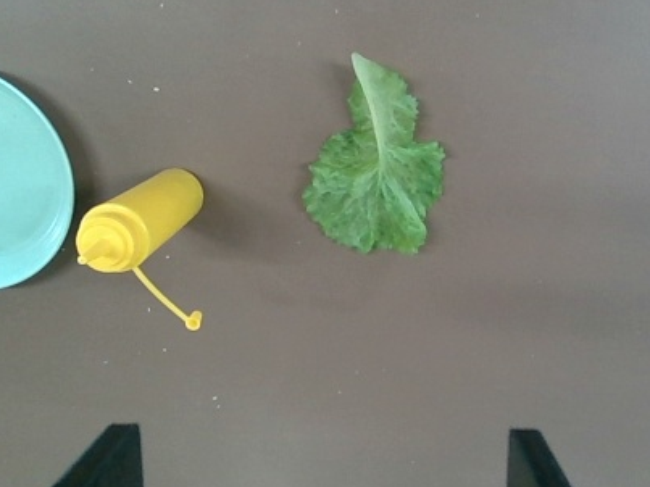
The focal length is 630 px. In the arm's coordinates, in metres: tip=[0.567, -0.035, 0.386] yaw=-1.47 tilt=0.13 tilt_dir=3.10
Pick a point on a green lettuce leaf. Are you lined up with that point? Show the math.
Green lettuce leaf: at (376, 179)
Going straight down, the gripper lands at: (362, 180)
Gap right in the image ≈ 0.012 m
Gap up in the image ≈ 0.001 m
Image right, in the arm's axes = (cos(yaw), sin(yaw)) = (cos(-1.47), sin(-1.47)) = (0.101, -0.995)
Image up, in the arm's axes = (-sin(yaw), cos(yaw)) = (0.995, 0.101)
Move = gap right × image right + gap up × image up = 0.012 × (0.101, -0.995) + 0.001 × (0.995, 0.101) = (0.002, -0.012) m
Target = tip + move = (0.567, -0.035) + (0.002, -0.012) = (0.569, -0.047) m
Distance to move = √(0.002² + (-0.012)²) = 0.012 m
Lined up (within 0.02 m)? 0.012 < 0.02, so yes
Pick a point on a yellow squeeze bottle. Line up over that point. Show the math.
Yellow squeeze bottle: at (121, 229)
Going straight down, the gripper lands at: (362, 180)
Gap right in the image ≈ -0.152 m
Gap up in the image ≈ -0.007 m
Image right, in the arm's axes = (cos(yaw), sin(yaw)) = (cos(-1.47), sin(-1.47)) = (0.101, -0.995)
Image up, in the arm's axes = (-sin(yaw), cos(yaw)) = (0.995, 0.101)
Move = gap right × image right + gap up × image up = -0.152 × (0.101, -0.995) + (-0.007) × (0.995, 0.101) = (-0.022, 0.151) m
Target = tip + move = (0.567, -0.035) + (-0.022, 0.151) = (0.545, 0.116) m
Distance to move = √((-0.022)² + 0.151²) = 0.153 m
Lined up before moving (within 0.02 m)? 0.153 ≥ 0.02, so no
